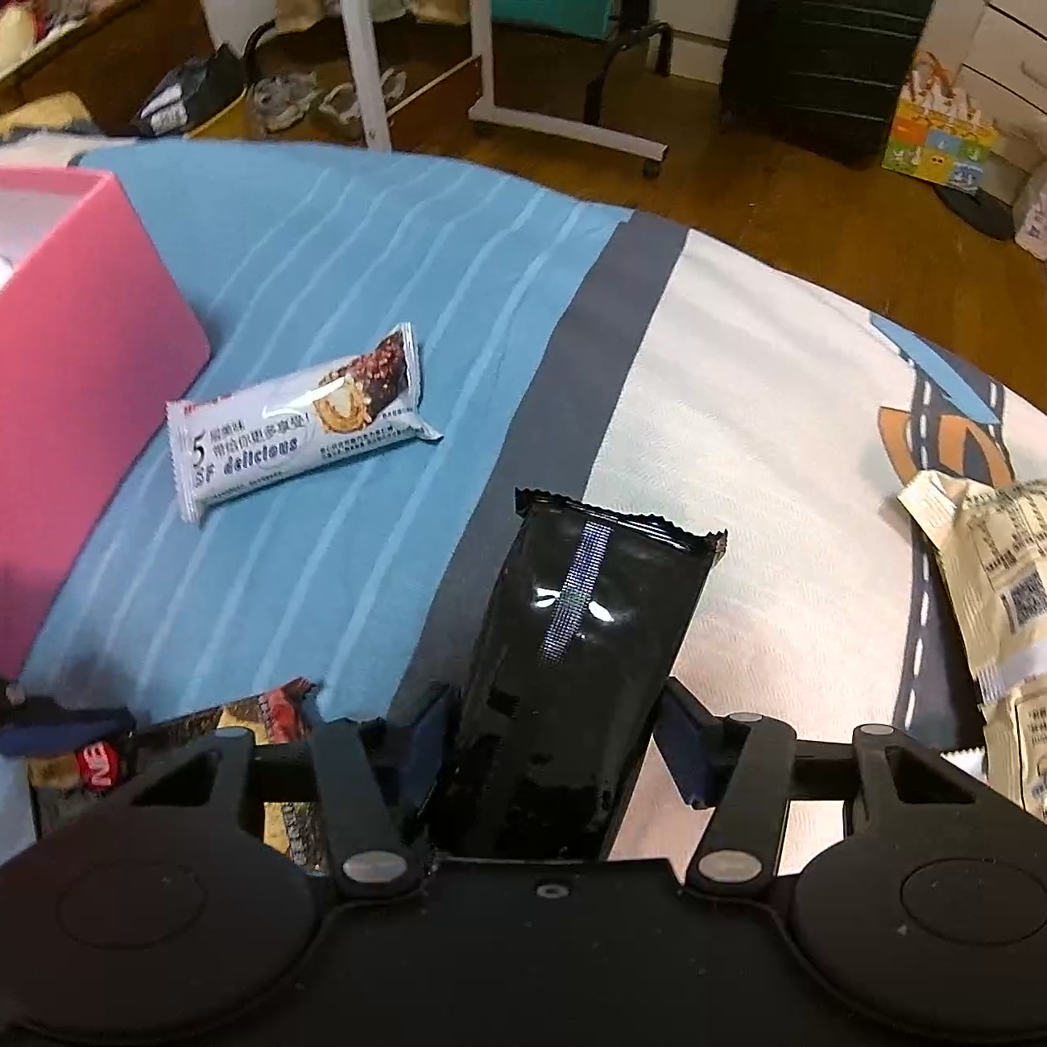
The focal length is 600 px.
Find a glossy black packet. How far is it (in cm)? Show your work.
Position in the image: (574, 645)
Edges: (469, 659), (653, 712)
Span in the image = √((653 − 469)² + (712 − 659)²) = 191 px
Real span ≈ 4.4 cm
Distance from the camera = focal length × real span ÷ span in the image = 600 × 4.4 ÷ 191 = 13.8 cm
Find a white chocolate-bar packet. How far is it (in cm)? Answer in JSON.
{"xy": [292, 424], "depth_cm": 18.8}
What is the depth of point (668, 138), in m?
0.957
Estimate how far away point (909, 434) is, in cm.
22.1
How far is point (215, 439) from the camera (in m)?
0.186
